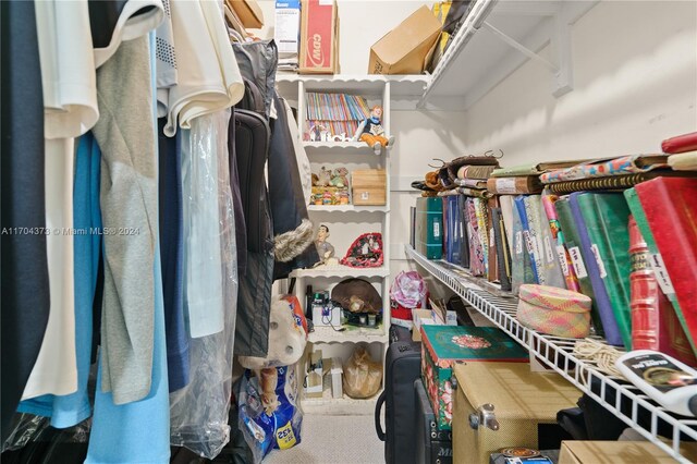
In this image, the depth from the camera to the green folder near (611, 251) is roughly 69 centimetres.
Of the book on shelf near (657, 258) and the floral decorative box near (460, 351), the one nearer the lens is the book on shelf.
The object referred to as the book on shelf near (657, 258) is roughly 28 centimetres long.
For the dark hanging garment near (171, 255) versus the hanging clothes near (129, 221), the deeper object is the dark hanging garment.
